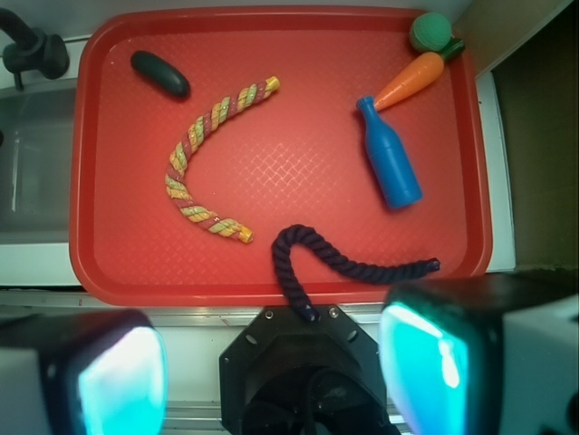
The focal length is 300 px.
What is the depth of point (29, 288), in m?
0.271
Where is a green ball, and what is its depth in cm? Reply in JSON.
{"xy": [430, 31], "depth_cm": 27.2}
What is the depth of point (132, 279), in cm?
27.2
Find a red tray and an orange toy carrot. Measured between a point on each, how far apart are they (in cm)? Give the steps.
Red tray: pixel (101, 253), depth ≈ 27.2 cm
Orange toy carrot: pixel (413, 80), depth ≈ 27.7 cm
Difference in the image plane ≈ 33.7 cm
Depth difference = 27.7 - 27.2 = 0.5 cm
Total distance = √(difference in the image plane² + depth difference²) = √(33.7² + 0.5²) = 33.7 cm
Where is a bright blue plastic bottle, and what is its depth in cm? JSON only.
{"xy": [392, 162], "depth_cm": 25.8}
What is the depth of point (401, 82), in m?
0.277
